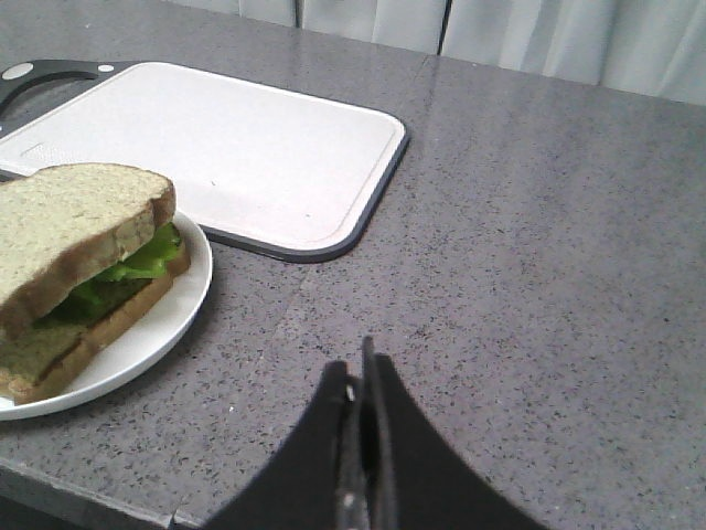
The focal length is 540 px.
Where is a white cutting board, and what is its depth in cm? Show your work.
Position in the image: (278, 170)
Opposite edges: (40, 118), (379, 195)
Size in the image = √((379 − 40)² + (195 − 118)²) = 348 px
Real size ≈ 30.9 cm
Distance from the camera = focal length × real size ÷ size in the image = 540 × 30.9 ÷ 348 = 47.9 cm
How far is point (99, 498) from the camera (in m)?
0.241
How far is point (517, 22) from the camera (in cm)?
67.2
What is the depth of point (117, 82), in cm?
55.3
